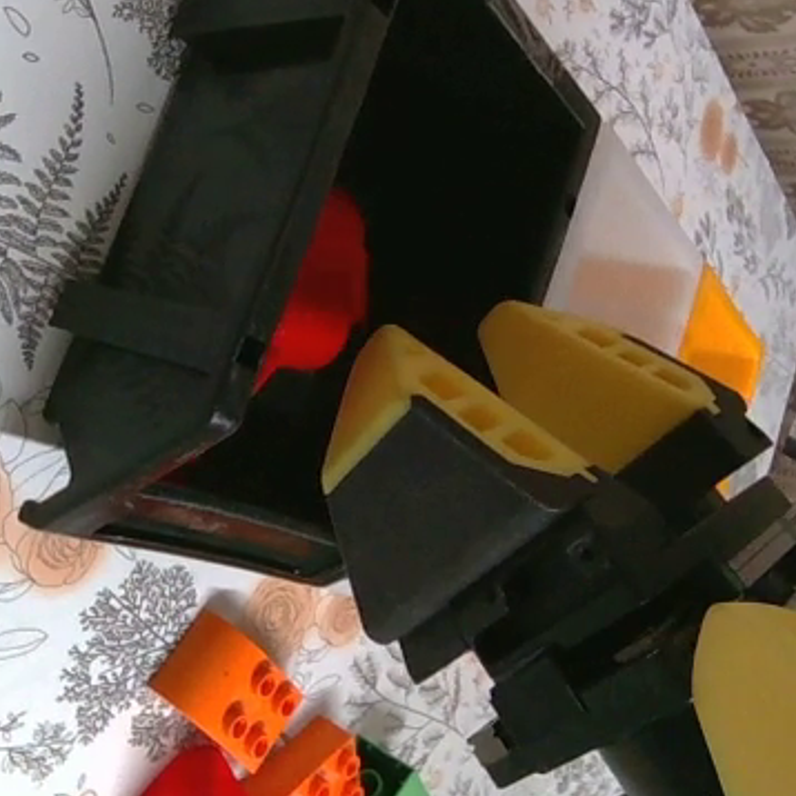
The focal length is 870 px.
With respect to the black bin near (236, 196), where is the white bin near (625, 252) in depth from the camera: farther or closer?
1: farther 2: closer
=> 1
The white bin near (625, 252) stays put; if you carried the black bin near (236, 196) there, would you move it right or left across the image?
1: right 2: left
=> 1
